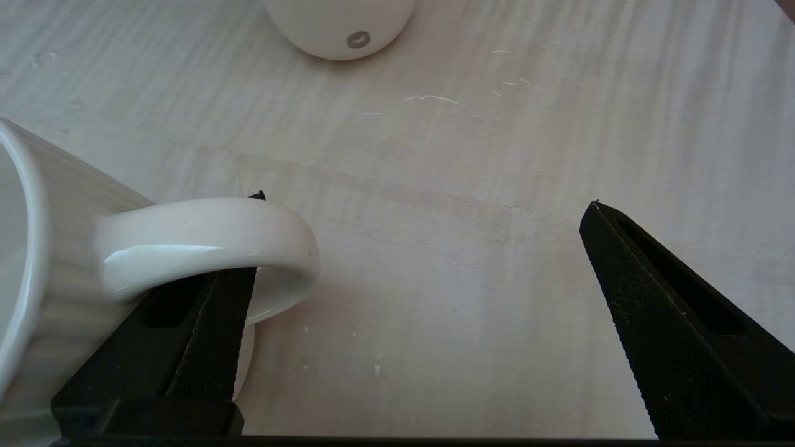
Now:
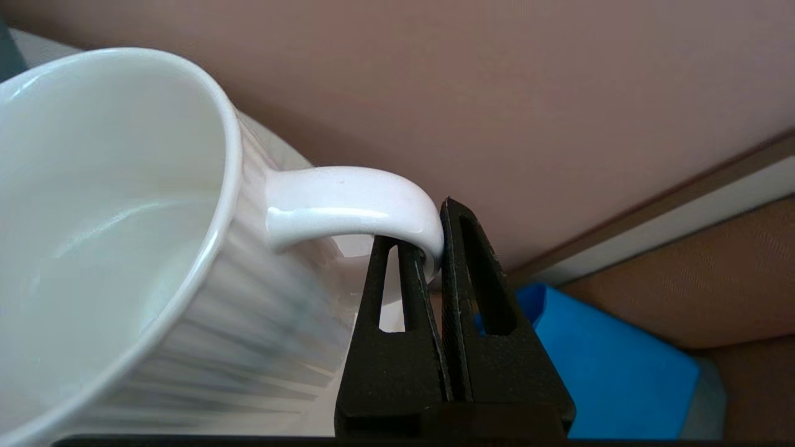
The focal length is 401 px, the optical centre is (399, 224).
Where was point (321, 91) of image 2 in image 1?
out of view
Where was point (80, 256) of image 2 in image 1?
out of view
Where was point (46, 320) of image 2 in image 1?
out of view
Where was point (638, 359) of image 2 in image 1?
out of view
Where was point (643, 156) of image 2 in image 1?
out of view
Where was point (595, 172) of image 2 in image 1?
out of view
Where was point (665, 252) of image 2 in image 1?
out of view
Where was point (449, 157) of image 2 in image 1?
out of view
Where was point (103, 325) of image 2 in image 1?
out of view
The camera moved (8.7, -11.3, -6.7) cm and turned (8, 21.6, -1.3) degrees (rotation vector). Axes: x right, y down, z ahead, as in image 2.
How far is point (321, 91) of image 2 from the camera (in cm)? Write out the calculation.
Match in image 1: out of view, so can't triangulate
Estimated depth ≈ 34.2 cm
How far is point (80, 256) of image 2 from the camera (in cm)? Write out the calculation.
Match in image 1: out of view, so can't triangulate
Estimated depth ≈ 12.0 cm
